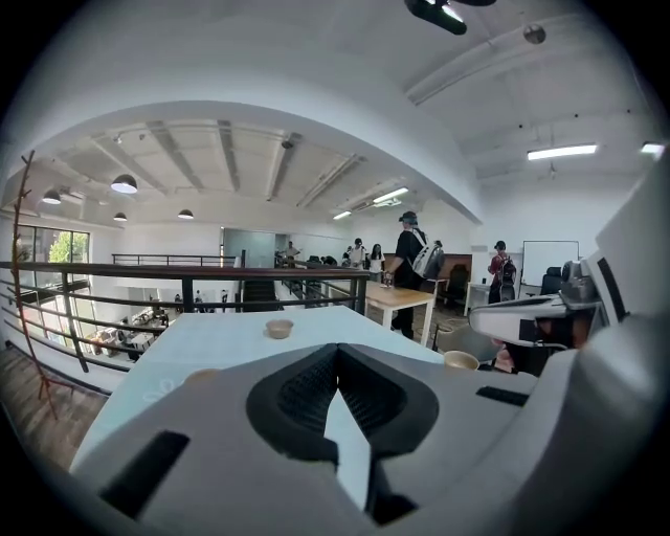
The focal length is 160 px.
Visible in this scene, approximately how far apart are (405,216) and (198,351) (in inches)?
94.42

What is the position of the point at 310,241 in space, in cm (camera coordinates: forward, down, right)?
(566.7, -97.3, -79.7)

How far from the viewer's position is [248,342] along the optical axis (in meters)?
0.52

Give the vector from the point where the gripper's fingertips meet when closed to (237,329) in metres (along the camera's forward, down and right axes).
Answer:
(0.494, 0.213, -0.421)

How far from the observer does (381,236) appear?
18.135 feet

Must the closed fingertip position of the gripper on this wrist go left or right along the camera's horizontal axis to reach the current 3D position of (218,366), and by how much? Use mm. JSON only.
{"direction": "left", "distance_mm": 341}

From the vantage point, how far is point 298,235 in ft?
18.40

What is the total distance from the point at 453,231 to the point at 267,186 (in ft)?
19.50

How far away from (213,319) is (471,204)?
380.2cm

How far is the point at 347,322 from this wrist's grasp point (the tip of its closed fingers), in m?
0.72

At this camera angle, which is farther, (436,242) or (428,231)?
(428,231)

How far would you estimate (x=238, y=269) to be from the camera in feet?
2.90

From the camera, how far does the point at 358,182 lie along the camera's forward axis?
4313mm

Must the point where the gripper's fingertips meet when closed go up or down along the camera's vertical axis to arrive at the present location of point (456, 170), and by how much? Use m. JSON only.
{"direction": "up", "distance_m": 1.679}

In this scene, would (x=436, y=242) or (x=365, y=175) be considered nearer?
(x=436, y=242)

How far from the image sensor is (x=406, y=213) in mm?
2026

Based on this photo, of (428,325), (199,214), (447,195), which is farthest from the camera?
(199,214)

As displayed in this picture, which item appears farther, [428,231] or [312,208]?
[312,208]

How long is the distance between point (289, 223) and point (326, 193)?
1.75 meters

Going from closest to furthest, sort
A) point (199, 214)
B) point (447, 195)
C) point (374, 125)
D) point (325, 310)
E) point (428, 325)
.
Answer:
point (325, 310)
point (374, 125)
point (428, 325)
point (447, 195)
point (199, 214)

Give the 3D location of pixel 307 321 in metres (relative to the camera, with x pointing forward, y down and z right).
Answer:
(0.779, 0.275, -0.128)

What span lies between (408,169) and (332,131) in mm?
910

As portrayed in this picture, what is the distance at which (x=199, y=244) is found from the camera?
459.1 centimetres

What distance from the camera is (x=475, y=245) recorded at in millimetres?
2946

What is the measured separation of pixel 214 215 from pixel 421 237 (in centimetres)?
615.9

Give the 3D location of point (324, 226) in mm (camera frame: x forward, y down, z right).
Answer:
(5757, -1539, -310)

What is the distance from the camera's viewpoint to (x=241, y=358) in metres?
0.42
